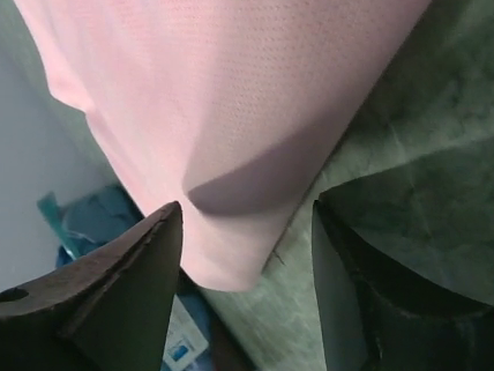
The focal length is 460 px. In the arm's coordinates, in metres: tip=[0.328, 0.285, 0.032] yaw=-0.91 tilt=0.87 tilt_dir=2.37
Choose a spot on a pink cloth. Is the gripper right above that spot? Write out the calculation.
Pink cloth: pixel (221, 24)
Going straight down, the gripper lands at: (245, 217)
Error right in the picture ~ -0.003 m
Error up in the picture ~ 0.076 m
Picture right, in the arm's axes = (cos(yaw), sin(yaw)) = (cos(-0.91), sin(-0.91)) = (0.614, -0.790)
Picture up, in the arm's axes = (-sin(yaw), cos(yaw)) = (0.790, 0.614)
Move = error right * picture right + error up * picture up = -0.003 * (0.614, -0.790) + 0.076 * (0.790, 0.614) = (0.058, 0.049) m
New position = tip + move = (0.328, 0.285) + (0.058, 0.049) = (0.386, 0.334) m
Length of the move = sqrt(0.058**2 + 0.049**2) = 0.076 m
Lined up (within 0.02 m)? 0.076 >= 0.02, so no
